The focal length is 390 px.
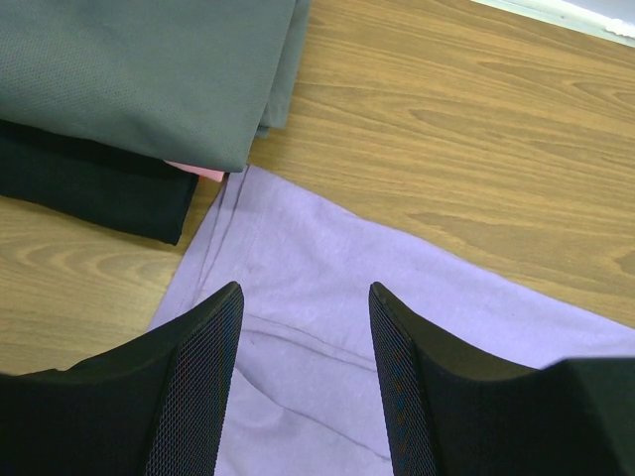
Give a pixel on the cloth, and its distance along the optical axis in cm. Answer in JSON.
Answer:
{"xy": [327, 297], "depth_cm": 28.1}

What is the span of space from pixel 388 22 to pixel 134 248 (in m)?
0.293

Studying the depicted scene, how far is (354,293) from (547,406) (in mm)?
249

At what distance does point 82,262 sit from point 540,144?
38.4cm

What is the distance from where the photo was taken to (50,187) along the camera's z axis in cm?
22.8

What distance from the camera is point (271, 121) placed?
0.242 m

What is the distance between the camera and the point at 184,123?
199mm

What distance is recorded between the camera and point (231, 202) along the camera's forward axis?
0.934 ft

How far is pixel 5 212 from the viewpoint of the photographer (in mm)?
261

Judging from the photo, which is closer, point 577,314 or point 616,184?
point 577,314

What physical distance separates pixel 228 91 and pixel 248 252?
11.3cm

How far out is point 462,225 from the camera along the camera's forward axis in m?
0.315

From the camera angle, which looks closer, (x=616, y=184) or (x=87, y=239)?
(x=87, y=239)

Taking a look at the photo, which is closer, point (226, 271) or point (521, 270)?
point (226, 271)

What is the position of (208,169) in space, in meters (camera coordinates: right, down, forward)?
(-0.063, -0.041, 0.218)

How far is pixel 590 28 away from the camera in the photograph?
396 millimetres

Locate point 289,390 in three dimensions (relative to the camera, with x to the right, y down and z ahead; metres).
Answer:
(-0.021, 0.100, 0.262)

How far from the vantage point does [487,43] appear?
0.366 meters
